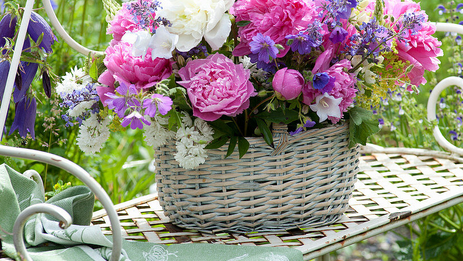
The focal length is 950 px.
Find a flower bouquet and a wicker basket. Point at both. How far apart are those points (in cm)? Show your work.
Flower bouquet: pixel (253, 77), depth ≈ 126.4 cm
Wicker basket: pixel (263, 183), depth ≈ 127.8 cm
Offset in the image plane ≈ 14.2 cm
Depth offset = 127.8 − 126.4 = 1.4 cm
Distance = √(offset in the image plane² + depth offset²) = √(14.2² + 1.4²) = 14.3 cm
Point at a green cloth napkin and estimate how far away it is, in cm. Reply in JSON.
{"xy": [139, 256], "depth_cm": 122.5}
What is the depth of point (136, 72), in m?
1.215
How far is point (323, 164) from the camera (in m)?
1.299
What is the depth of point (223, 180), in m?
1.274
